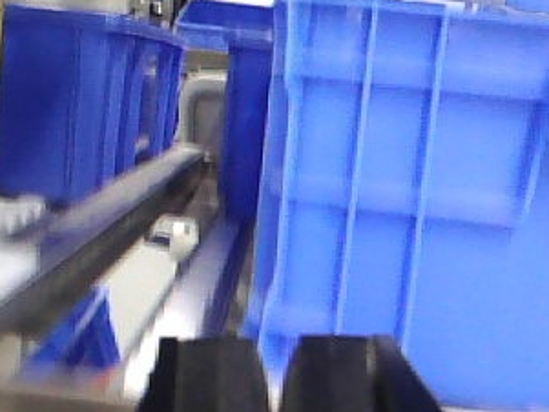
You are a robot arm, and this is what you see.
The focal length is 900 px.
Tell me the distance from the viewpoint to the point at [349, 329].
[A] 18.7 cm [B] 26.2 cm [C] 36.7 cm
C
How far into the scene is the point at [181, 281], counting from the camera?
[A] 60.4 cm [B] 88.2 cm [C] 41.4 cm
A
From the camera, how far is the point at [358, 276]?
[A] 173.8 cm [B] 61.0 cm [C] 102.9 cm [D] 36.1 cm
D
